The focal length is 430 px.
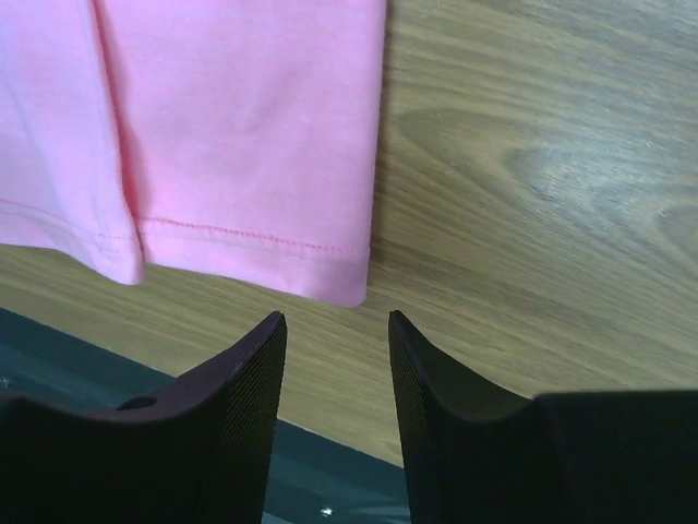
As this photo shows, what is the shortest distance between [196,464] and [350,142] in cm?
10.3

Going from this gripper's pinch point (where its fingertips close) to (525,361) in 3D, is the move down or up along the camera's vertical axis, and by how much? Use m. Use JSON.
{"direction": "down", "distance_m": 0.021}

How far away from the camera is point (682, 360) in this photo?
0.161m

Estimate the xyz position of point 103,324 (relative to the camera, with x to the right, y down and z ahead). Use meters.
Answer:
(-0.138, 0.033, 0.237)

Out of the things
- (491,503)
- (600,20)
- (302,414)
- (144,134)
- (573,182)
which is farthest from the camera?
(302,414)

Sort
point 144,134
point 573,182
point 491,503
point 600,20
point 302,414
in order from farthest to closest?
point 302,414 > point 144,134 > point 573,182 > point 600,20 > point 491,503

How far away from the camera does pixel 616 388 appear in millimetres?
176

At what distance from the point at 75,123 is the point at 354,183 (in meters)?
0.105

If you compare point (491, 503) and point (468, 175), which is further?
point (468, 175)

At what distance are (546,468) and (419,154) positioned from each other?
11.7cm

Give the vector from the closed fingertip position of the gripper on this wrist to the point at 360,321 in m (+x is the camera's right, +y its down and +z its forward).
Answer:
(0.009, 0.005, 0.039)

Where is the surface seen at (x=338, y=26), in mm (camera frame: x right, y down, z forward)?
(-4, -67, 120)

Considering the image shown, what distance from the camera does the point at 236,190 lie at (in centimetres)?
15.7

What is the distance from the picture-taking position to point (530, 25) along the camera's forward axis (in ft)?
0.366

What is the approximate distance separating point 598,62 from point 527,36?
2.0 cm

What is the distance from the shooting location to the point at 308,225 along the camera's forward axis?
15.6 centimetres

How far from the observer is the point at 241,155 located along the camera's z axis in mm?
154

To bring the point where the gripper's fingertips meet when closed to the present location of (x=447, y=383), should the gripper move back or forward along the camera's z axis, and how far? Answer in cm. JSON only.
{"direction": "back", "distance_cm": 6.4}

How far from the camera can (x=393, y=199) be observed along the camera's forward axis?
0.493 ft

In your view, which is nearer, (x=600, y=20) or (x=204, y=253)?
(x=600, y=20)

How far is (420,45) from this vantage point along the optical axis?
12.0 cm

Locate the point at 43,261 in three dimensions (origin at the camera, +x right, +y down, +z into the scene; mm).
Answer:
(-157, -2, 217)

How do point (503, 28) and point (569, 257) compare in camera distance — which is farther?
point (569, 257)

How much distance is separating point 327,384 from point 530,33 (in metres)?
0.173

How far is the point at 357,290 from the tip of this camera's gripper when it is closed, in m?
0.019

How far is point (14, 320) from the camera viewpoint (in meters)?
0.257

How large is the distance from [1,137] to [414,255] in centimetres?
17.3
